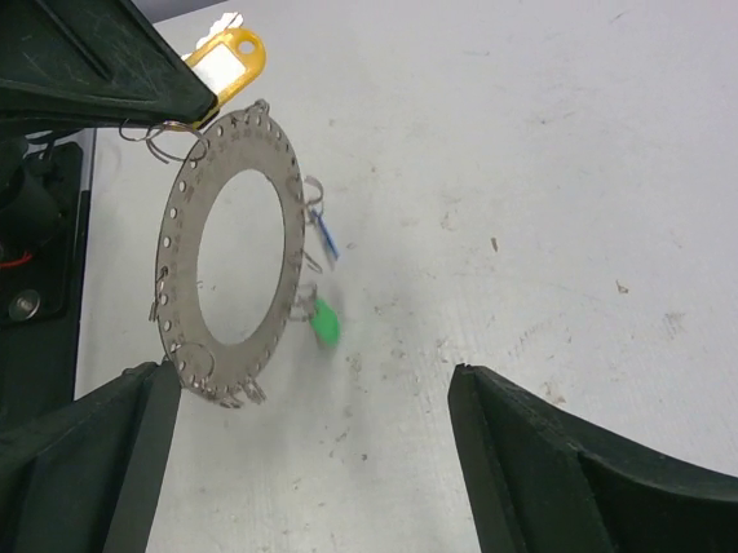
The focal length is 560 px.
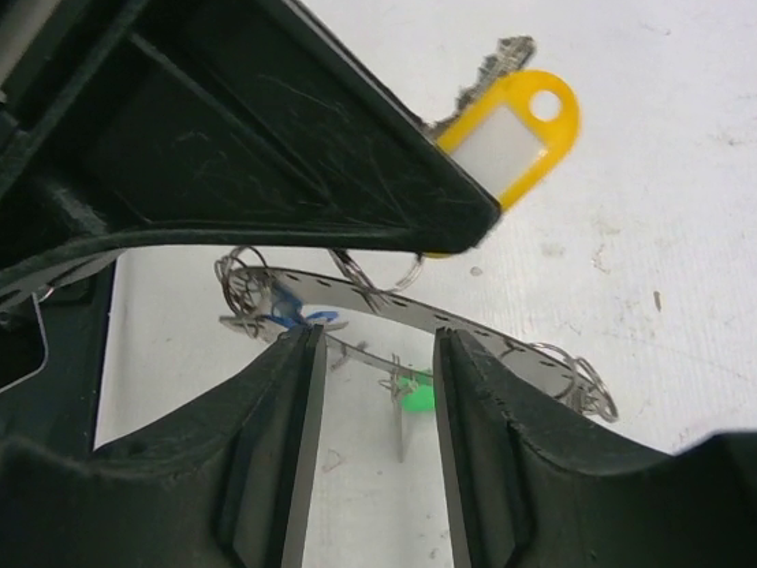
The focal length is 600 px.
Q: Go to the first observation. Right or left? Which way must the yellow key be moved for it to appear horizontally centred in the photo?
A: right
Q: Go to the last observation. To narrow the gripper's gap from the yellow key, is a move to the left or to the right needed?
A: right
